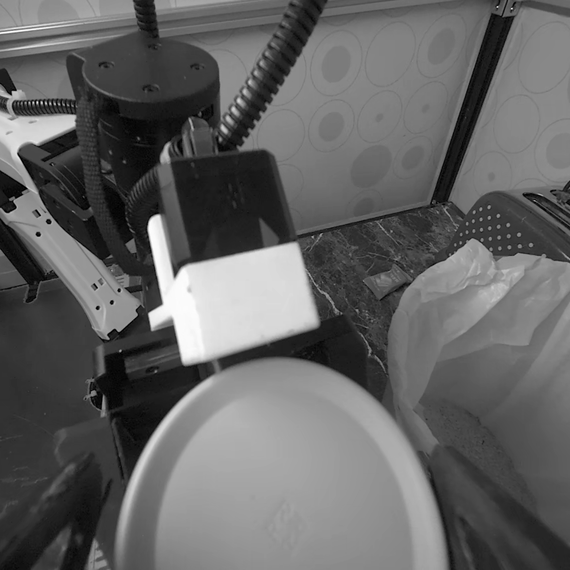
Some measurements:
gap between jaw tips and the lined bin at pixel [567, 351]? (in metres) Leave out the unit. 0.409
